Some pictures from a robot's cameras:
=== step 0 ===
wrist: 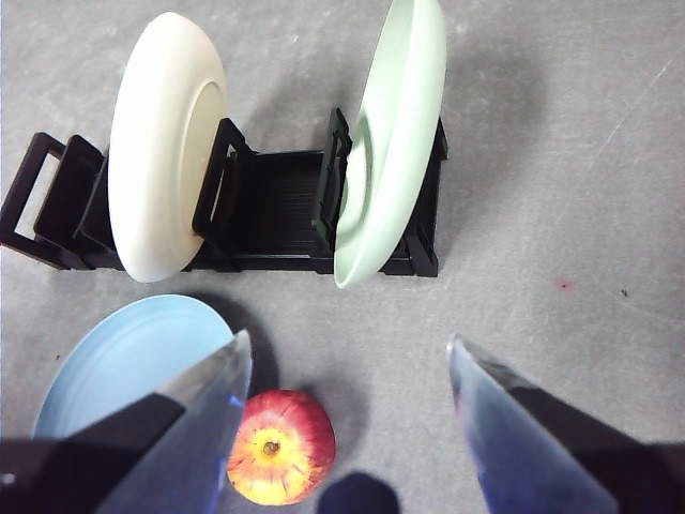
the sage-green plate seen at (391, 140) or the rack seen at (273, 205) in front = the sage-green plate
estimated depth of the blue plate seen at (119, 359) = 17 in
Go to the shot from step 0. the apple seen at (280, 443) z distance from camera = 12 in
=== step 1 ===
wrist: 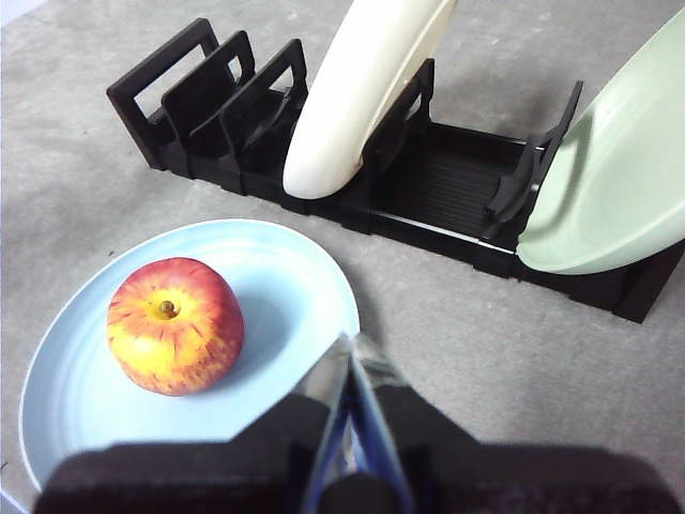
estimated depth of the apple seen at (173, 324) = 10 in
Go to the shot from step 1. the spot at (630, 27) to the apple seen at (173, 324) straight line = 19 in
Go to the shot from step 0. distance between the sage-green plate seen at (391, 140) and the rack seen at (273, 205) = 9 in
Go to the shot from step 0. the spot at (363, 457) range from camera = 13 in
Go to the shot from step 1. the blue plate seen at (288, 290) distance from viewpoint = 13 in
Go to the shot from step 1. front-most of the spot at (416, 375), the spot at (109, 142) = the spot at (416, 375)
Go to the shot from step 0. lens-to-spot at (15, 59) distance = 27 in
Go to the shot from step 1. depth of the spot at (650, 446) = 9 in
